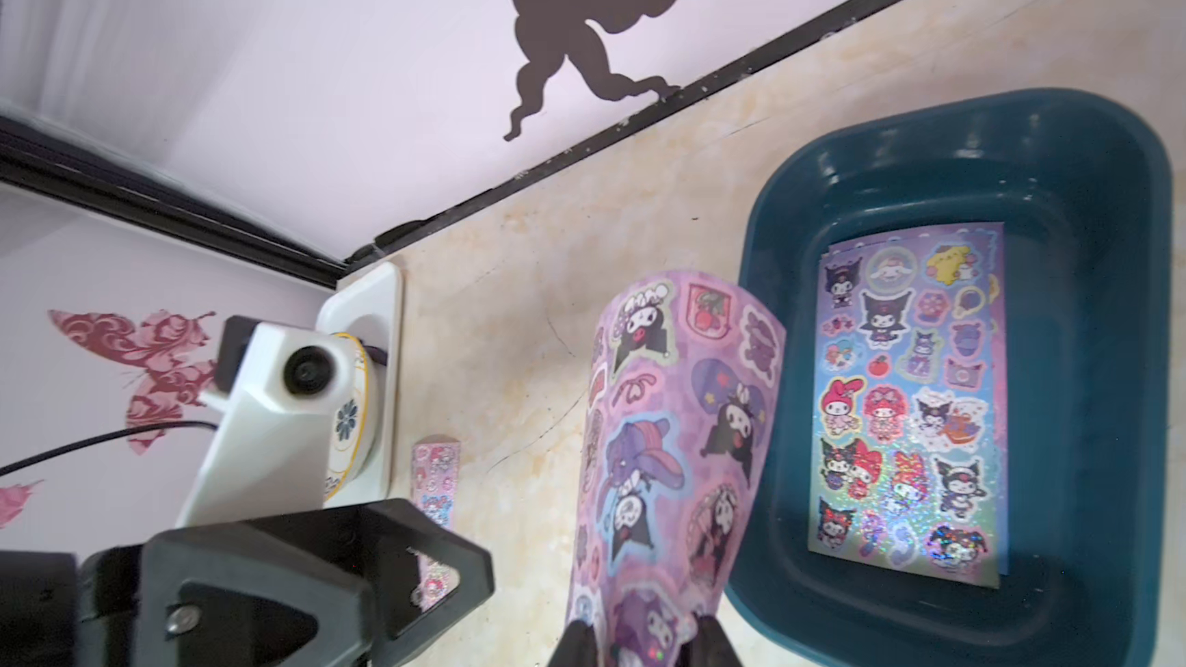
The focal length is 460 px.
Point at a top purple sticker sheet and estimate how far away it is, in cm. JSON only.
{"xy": [910, 408], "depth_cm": 24.7}
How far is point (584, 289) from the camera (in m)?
0.418
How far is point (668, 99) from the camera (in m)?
0.423
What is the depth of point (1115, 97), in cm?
23.1
